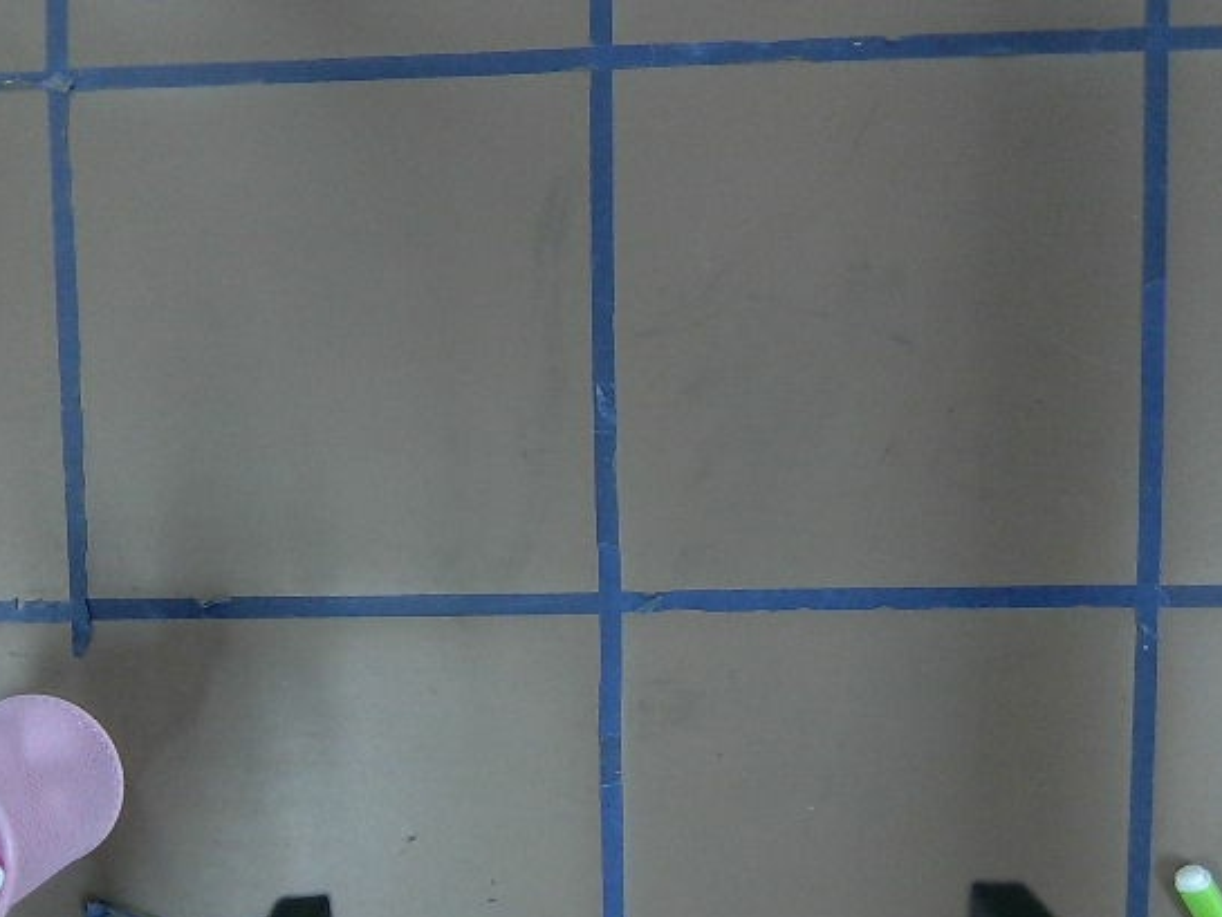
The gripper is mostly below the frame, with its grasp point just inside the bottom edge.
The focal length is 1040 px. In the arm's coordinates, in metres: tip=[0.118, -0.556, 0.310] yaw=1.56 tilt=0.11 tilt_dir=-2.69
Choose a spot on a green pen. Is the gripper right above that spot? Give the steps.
Green pen: pixel (1202, 897)
Where the gripper would land: (630, 654)
Error right in the picture: about 0.250 m
Error up in the picture: about -0.110 m
Picture right, in the arm's axes = (cos(yaw), sin(yaw)) = (cos(1.56), sin(1.56)) = (0.011, 1.000)
Picture up, in the arm's axes = (-sin(yaw), cos(yaw)) = (-1.000, 0.011)
Move = error right * picture right + error up * picture up = 0.250 * (0.011, 1.000) + (-0.110) * (-1.000, 0.011) = (0.113, 0.249) m
New position = tip + move = (0.118, -0.556) + (0.113, 0.249) = (0.231, -0.307) m
Length of the move = sqrt(0.113^2 + 0.249^2) = 0.273 m
Lined up (within 0.02 m)? 0.273 >= 0.02, so no
